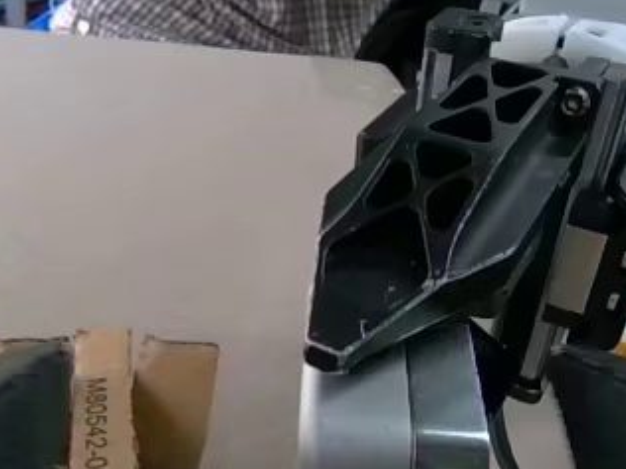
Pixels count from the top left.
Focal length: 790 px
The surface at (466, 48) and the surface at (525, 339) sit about 2.2 inches from each other.
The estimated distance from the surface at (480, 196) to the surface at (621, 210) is 1.5 inches.
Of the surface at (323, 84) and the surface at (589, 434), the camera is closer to the surface at (589, 434).
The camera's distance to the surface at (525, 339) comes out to 5.9 inches.
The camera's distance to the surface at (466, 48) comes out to 6.1 inches.
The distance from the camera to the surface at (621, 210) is 5.4 inches.
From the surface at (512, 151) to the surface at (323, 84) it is 19.0 inches.
